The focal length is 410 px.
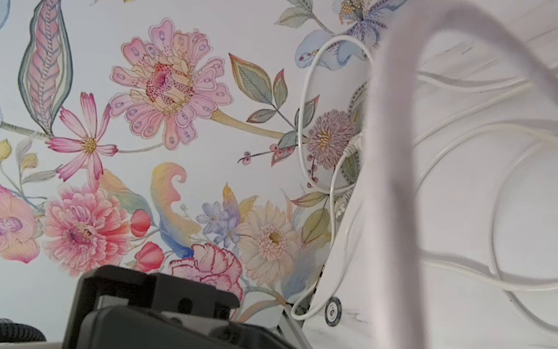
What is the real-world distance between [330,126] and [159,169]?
0.27m

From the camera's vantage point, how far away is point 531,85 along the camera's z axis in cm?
37.5

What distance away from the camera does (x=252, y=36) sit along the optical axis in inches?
23.69

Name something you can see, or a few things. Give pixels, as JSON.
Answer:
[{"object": "cable", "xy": [394, 163]}]

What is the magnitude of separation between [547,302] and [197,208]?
0.47 m

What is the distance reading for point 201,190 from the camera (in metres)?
0.63

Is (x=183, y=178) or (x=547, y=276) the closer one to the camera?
(x=547, y=276)

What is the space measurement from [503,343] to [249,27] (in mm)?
482

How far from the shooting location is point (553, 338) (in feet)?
0.98

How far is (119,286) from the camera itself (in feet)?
0.50

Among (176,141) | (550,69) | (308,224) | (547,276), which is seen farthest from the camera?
(308,224)

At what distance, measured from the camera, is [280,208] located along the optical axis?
67.7 cm

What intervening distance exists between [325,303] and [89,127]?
392 mm

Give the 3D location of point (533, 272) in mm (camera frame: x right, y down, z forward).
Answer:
(226, 80, 332)

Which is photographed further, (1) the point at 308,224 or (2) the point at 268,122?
(1) the point at 308,224

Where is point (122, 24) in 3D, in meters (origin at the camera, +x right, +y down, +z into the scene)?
(-0.186, -0.168, 0.551)

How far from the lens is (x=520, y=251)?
1.140 feet

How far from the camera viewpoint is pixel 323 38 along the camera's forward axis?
24.86 inches
